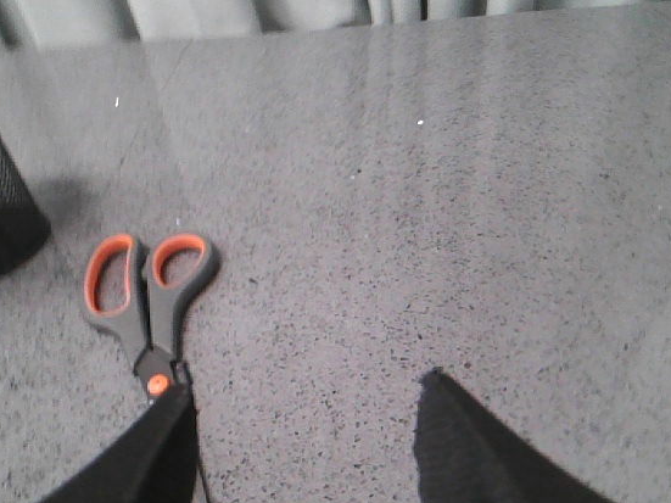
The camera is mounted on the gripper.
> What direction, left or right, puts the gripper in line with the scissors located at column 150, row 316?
left
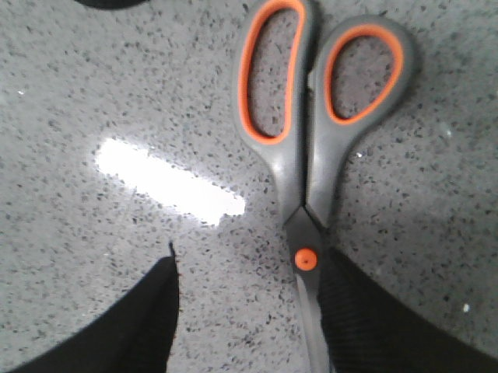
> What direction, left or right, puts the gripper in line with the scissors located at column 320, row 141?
right
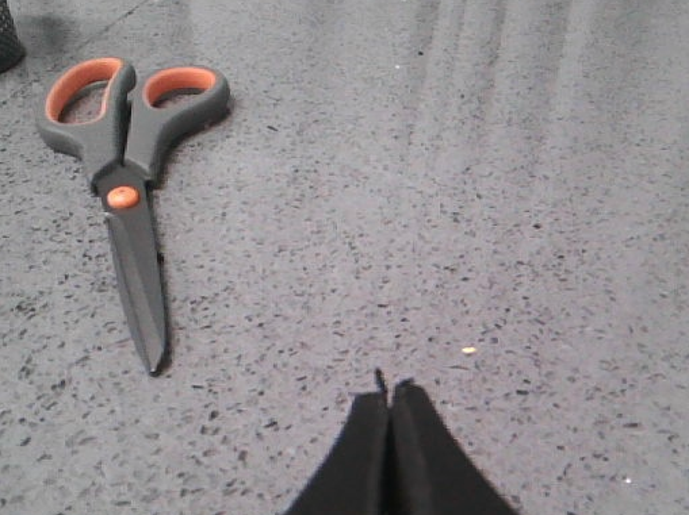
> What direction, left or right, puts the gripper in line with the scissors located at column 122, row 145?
left
